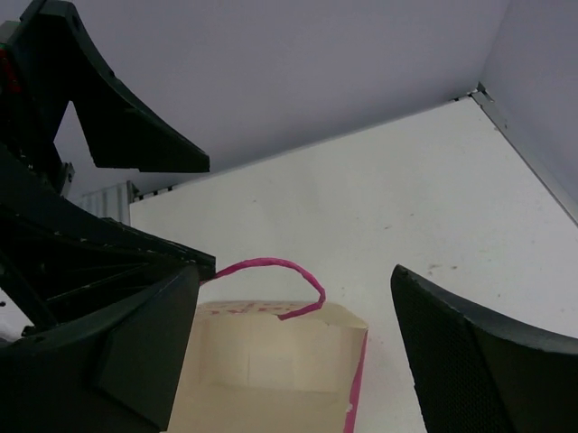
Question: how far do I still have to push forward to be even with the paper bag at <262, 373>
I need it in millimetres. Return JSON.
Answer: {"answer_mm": 69}

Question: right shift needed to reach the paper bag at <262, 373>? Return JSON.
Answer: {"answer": false}

